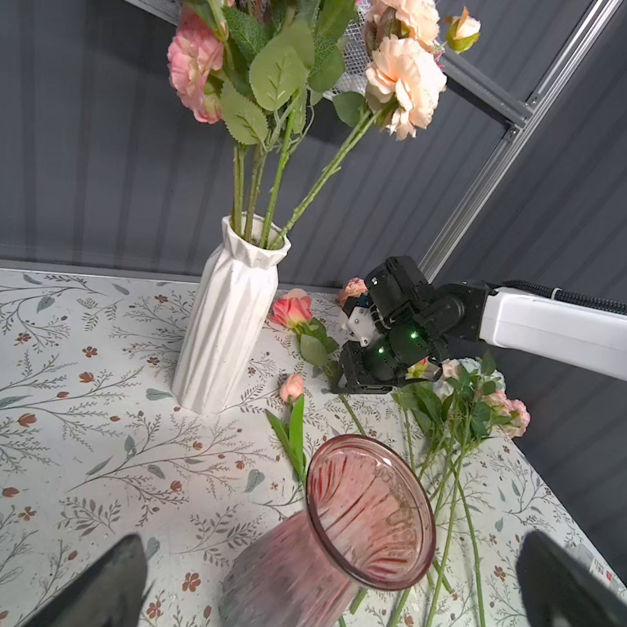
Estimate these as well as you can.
Prompt: Along the direction of approach, how far does the white vase located at (x=239, y=279) lie ahead of the tips? No need to be exact.
Response: 12 inches.

Prompt: Along the direction of approach, how far does the cream rose located at (x=405, y=76) lie ahead of the tips? No need to be exact.
Response: 13 inches.

Prompt: how far should the hand go to the side and up or down to be in front of the cream rose located at (x=405, y=76)
No need to be exact.
Response: Right by 3 inches and up by 5 inches.

Prompt: The white vase located at (x=239, y=279), left of the hand or right of it?
Response: Left.

